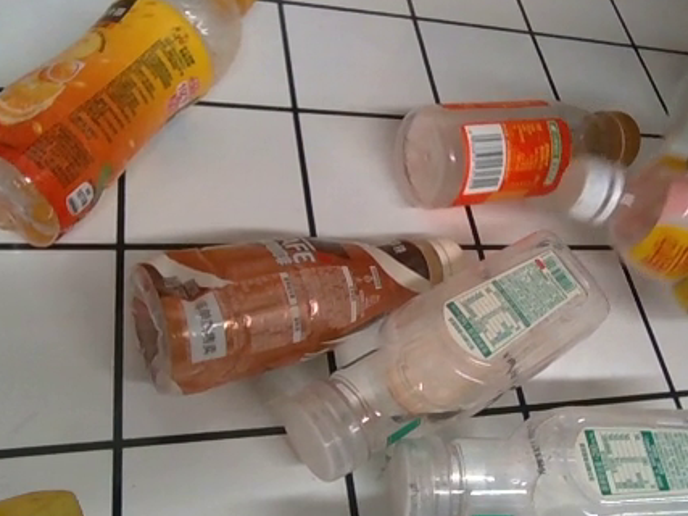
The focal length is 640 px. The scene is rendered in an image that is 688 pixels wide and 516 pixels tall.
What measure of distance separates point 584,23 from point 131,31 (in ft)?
1.243

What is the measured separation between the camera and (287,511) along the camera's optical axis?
0.900 feet

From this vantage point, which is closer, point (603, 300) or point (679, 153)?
point (679, 153)

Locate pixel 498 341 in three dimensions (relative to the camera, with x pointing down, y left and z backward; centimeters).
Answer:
(3.7, -6.9, -27.8)

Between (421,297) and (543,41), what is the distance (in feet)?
1.009

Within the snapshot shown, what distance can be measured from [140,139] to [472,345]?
0.189 metres

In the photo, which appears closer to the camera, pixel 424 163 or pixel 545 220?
pixel 424 163

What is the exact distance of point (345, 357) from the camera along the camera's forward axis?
32.2cm

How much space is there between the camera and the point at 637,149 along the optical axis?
379 mm

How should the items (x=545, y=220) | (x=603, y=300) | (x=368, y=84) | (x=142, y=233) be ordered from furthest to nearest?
(x=368, y=84), (x=545, y=220), (x=142, y=233), (x=603, y=300)

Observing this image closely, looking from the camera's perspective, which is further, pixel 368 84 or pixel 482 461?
pixel 368 84

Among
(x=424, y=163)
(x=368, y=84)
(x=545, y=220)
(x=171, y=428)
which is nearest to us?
(x=171, y=428)

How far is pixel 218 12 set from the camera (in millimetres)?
358

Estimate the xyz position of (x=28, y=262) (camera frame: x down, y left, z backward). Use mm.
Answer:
(2, 149, -310)

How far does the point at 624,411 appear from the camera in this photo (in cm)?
27.4

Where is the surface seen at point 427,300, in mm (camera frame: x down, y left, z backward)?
(20, -38, -287)

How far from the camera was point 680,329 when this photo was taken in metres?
0.380

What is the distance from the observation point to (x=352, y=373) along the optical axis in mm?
272

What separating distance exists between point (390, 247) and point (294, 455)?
0.110 metres

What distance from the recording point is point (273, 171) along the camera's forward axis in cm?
37.2

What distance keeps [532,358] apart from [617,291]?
0.429ft

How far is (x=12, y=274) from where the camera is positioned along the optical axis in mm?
304

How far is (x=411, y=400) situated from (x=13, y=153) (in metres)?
0.195
